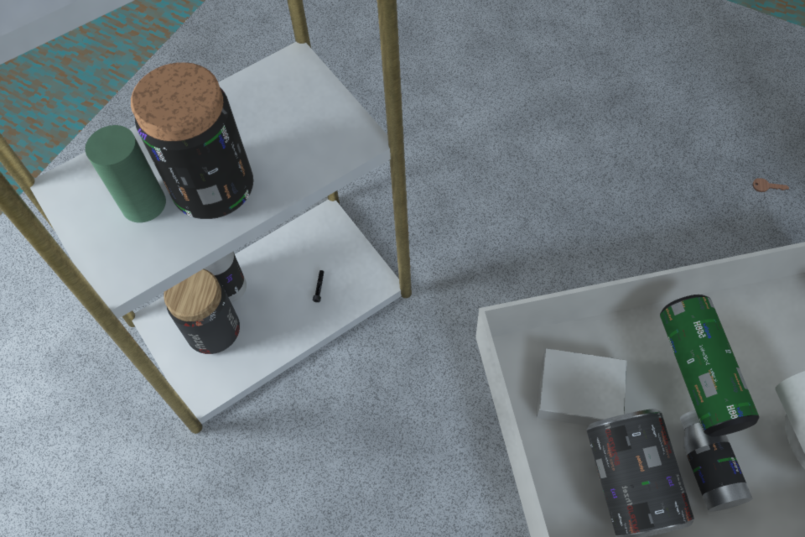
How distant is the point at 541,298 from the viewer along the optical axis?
2.785 ft

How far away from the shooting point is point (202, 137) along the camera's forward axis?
579 millimetres

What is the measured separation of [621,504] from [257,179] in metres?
0.444

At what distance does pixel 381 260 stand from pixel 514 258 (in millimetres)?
158

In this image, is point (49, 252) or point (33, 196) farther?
point (33, 196)

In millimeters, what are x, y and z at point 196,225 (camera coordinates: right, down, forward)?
(-169, -35, 663)

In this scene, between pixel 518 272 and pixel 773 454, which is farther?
pixel 518 272

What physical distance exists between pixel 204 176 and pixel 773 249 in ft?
1.993

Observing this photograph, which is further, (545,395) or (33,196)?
(545,395)

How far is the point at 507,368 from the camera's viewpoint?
2.916 feet

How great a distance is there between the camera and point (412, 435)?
2.819 ft

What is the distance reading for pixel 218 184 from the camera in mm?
624

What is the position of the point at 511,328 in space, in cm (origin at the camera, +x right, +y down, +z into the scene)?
(12.2, 6.7, 89.8)

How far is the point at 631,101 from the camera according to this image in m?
1.067

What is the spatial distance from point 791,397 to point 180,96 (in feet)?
2.040

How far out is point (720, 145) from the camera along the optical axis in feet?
3.372

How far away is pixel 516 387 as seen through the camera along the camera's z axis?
0.878 metres
